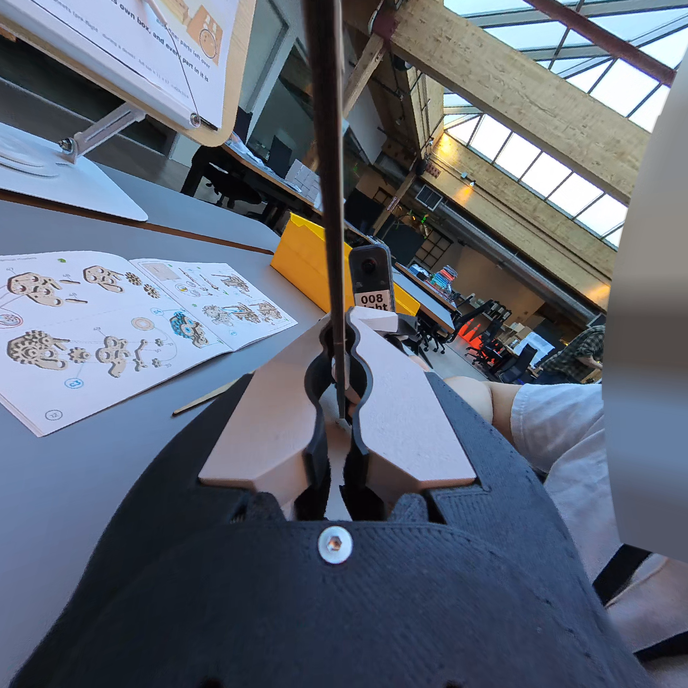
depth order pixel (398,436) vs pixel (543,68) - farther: pixel (543,68)
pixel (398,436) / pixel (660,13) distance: 6.59 metres
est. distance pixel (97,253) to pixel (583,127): 4.85 metres
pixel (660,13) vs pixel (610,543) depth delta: 3.27 metres
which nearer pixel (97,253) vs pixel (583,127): pixel (97,253)
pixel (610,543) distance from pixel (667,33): 6.36 metres
